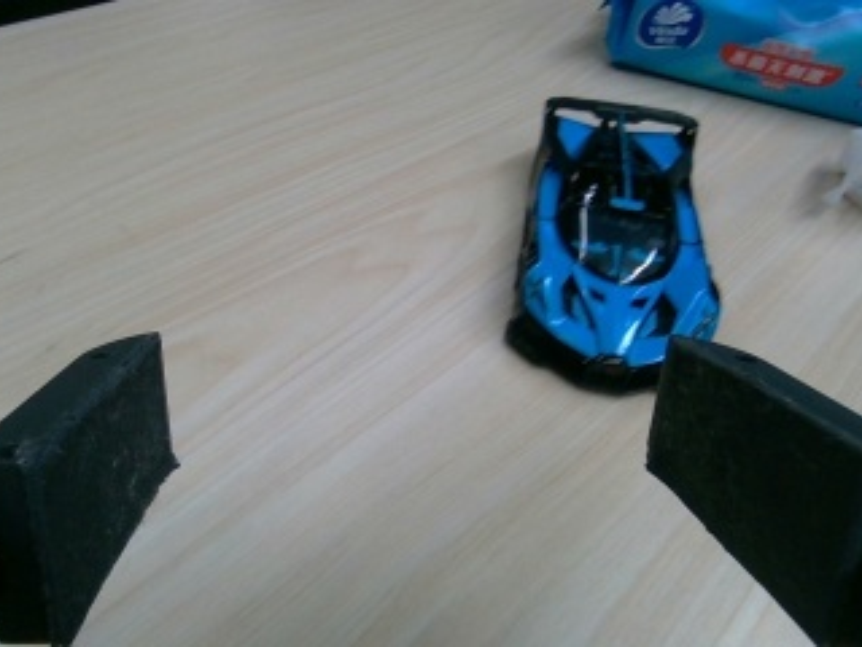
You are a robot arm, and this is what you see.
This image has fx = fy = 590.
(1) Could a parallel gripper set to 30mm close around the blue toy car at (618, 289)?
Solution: no
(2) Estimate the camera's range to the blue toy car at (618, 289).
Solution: 20.1cm
